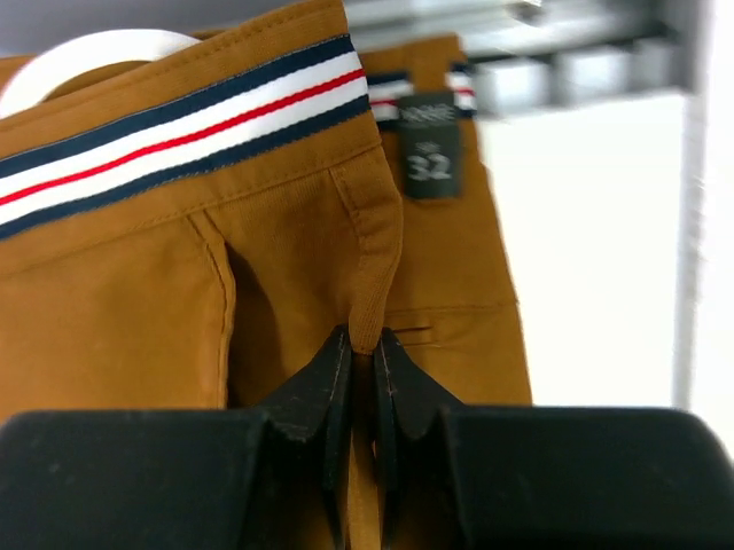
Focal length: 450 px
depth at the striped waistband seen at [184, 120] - 0.144 m
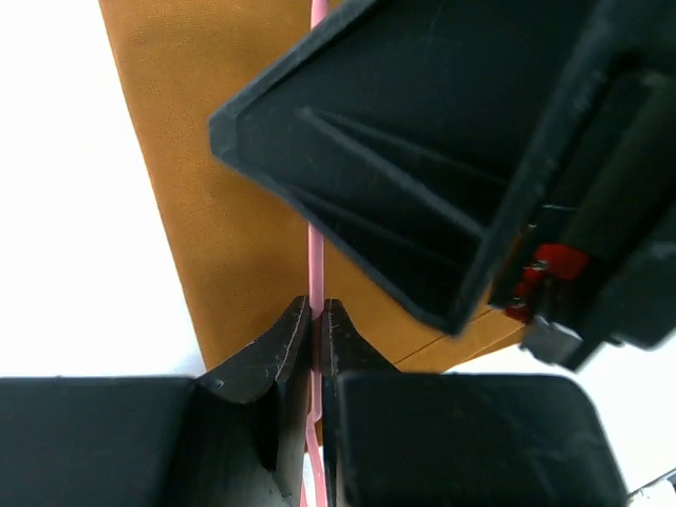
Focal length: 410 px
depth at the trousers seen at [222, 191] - 0.158 m
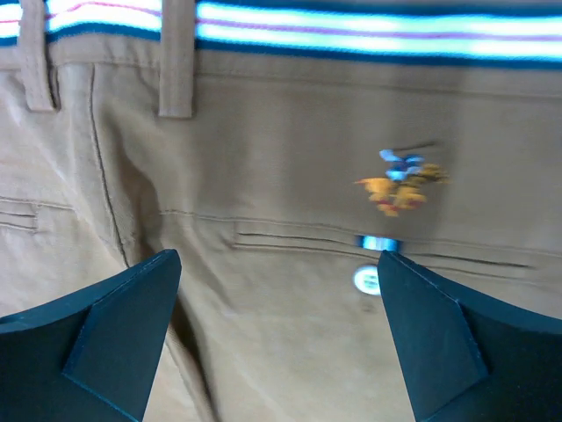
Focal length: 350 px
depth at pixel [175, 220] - 0.180 m
